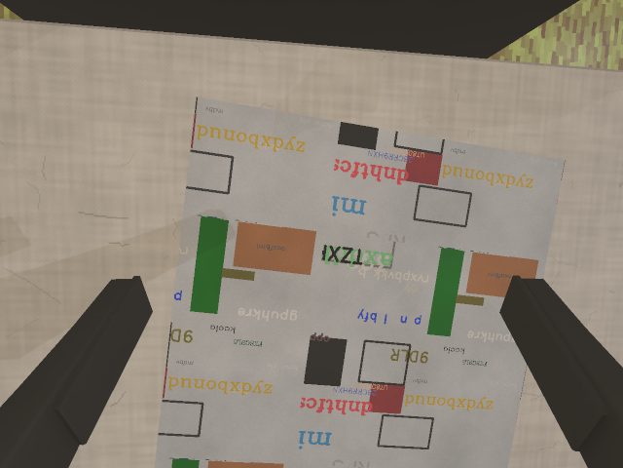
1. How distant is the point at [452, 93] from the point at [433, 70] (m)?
0.016m.
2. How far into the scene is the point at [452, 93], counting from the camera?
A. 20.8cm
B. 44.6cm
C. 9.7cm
A.
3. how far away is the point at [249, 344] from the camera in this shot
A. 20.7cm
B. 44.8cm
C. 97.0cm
A.
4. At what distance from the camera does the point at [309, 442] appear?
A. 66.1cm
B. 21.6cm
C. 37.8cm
B.
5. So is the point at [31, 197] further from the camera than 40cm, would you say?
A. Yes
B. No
B.
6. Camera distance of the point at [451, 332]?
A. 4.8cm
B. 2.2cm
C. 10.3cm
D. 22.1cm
D.
